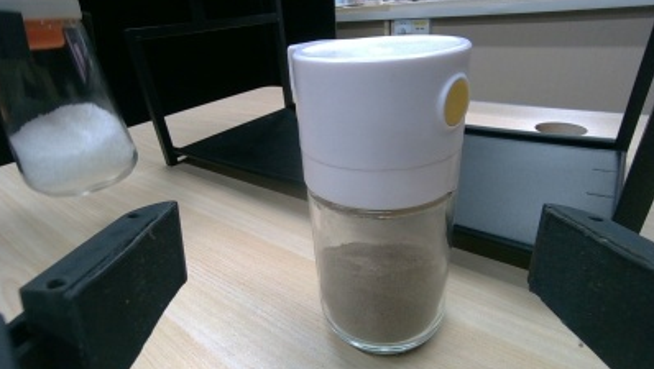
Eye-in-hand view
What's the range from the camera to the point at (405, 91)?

4.3 in

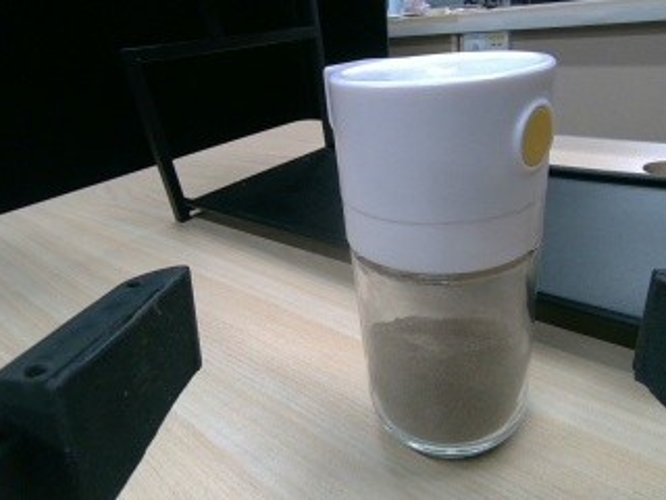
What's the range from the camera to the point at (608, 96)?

55.5 in

